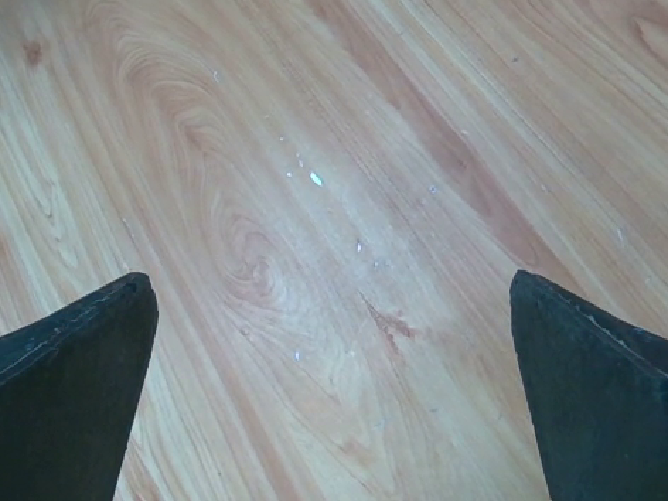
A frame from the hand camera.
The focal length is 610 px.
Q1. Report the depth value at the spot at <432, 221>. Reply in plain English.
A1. The photo places the spot at <432, 221> at a depth of 256 millimeters.

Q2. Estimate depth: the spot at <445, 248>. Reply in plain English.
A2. The distance from the camera to the spot at <445, 248> is 252 millimeters.

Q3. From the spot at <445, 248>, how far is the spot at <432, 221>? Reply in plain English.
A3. The estimated distance from the spot at <432, 221> to the spot at <445, 248> is 13 millimeters.

